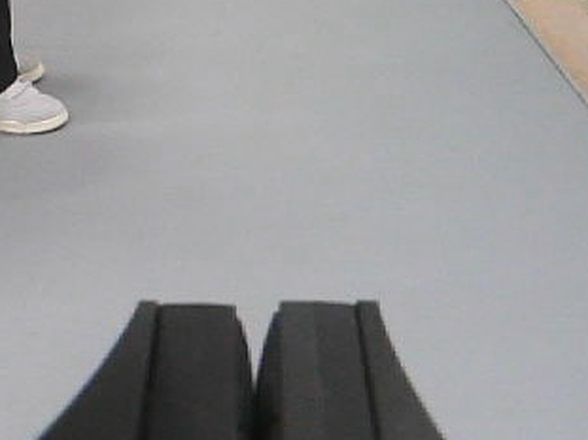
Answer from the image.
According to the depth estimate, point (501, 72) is 199 cm from the camera.
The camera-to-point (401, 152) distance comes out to 176 cm.
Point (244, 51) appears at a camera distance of 210 cm.
